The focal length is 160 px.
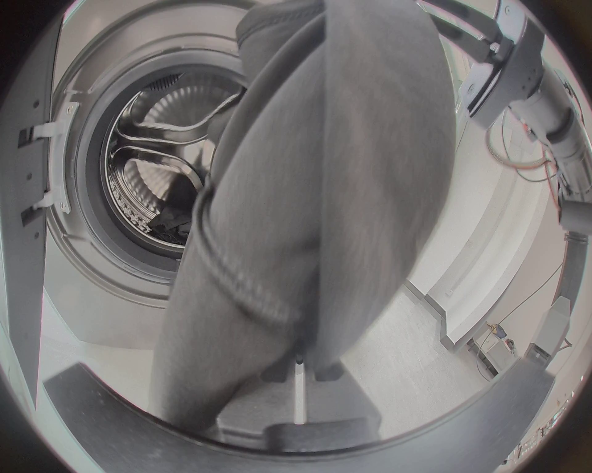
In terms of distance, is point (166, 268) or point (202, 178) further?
point (202, 178)

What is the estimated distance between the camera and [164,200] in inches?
15.36

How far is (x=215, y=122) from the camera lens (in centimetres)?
32.9

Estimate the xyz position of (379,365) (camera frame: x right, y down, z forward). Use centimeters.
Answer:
(41.1, 63.6, 59.9)

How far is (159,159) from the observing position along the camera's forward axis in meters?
0.312

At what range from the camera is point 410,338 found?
894mm

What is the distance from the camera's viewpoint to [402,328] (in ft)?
3.178

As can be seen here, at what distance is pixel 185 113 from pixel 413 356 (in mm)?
1552

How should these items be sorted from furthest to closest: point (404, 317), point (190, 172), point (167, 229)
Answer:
point (404, 317)
point (190, 172)
point (167, 229)

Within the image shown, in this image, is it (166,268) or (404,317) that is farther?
(404,317)

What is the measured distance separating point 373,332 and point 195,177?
1133 millimetres

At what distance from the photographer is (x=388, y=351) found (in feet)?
2.314

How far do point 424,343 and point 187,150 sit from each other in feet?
5.783

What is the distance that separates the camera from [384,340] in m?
0.782

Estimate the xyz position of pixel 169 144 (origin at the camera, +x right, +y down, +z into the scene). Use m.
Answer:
(-0.313, -0.228, 0.301)

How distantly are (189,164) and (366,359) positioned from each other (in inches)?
40.21

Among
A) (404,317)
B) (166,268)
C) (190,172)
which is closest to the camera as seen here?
(166,268)

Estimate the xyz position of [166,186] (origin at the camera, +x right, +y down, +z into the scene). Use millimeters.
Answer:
(-367, -141, 371)

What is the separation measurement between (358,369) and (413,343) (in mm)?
674

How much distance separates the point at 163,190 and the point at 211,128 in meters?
0.223

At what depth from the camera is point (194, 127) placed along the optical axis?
0.309 m

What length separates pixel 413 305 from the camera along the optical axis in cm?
147.1
